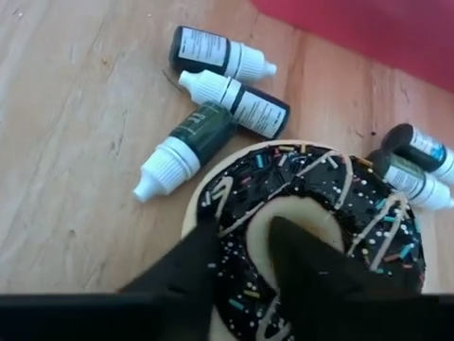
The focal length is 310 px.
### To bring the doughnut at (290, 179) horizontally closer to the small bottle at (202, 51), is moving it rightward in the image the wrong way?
yes

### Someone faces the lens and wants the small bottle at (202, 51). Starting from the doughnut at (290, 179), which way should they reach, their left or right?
right

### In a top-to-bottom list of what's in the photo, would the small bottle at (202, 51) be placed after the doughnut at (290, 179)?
no

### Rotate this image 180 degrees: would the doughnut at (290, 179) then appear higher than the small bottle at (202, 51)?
yes

